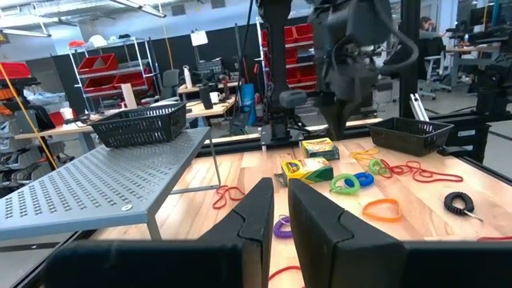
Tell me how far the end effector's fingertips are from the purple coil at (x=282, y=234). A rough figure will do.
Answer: 0.30 meters
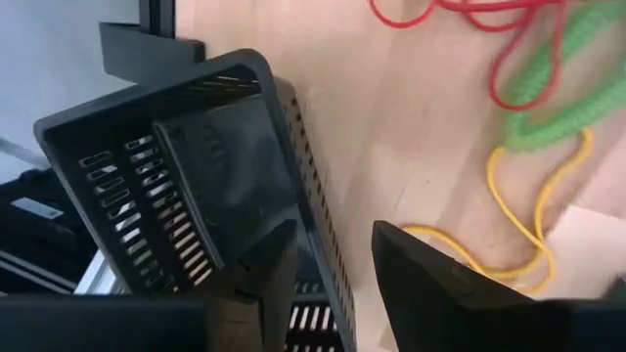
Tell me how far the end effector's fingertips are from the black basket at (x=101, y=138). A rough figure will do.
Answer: 0.13 meters
